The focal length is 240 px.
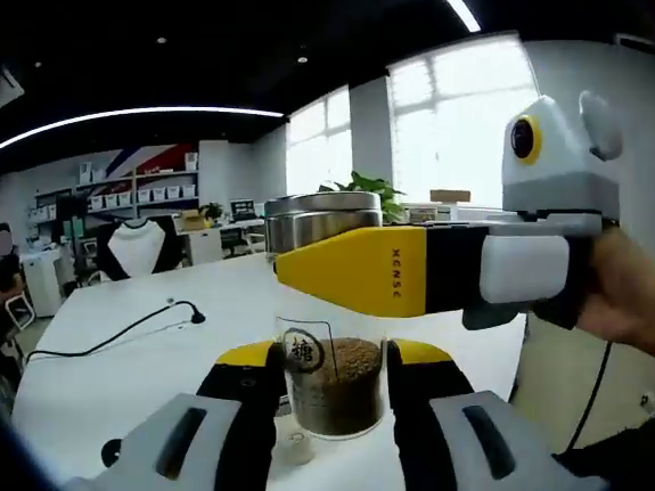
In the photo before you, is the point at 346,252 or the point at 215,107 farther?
the point at 215,107

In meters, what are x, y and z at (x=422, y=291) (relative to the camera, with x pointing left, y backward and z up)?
(-0.026, -0.062, -0.013)

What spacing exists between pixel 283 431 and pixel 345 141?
3336mm

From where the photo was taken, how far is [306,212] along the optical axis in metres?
0.09

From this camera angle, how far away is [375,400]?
0.10m

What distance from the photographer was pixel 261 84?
2.97m

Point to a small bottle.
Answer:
(296, 444)

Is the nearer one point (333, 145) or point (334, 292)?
point (334, 292)

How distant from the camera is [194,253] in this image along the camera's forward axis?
8.181 feet

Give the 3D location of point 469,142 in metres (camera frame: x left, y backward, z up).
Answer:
(-1.353, -1.839, 0.969)

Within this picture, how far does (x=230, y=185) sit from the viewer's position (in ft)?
15.85

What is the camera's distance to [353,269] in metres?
0.07

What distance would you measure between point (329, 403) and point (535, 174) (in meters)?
0.15

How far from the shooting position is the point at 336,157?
10.720 ft

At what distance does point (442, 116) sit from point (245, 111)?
291.1 centimetres

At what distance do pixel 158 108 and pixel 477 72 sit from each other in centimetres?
400.6

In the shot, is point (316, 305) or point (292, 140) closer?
point (316, 305)

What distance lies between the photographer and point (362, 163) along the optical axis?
9.383ft
